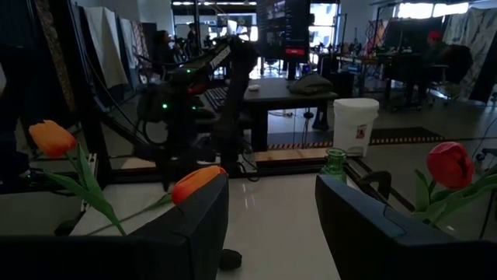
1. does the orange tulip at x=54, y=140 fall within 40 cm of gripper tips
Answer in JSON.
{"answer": true}
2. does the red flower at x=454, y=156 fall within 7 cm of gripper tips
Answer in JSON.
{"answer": false}
